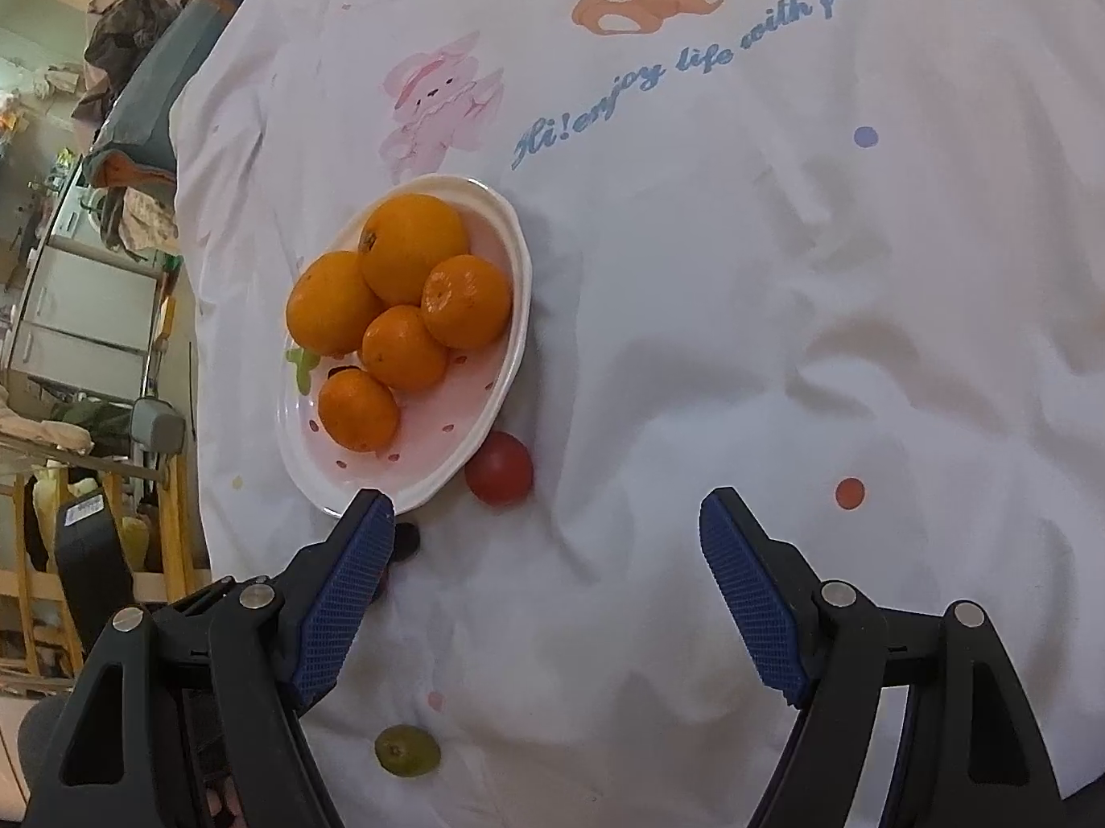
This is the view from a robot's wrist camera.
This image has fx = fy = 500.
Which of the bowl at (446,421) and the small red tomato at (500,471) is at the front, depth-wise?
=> the small red tomato
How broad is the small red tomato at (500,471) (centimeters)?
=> 2.8 cm
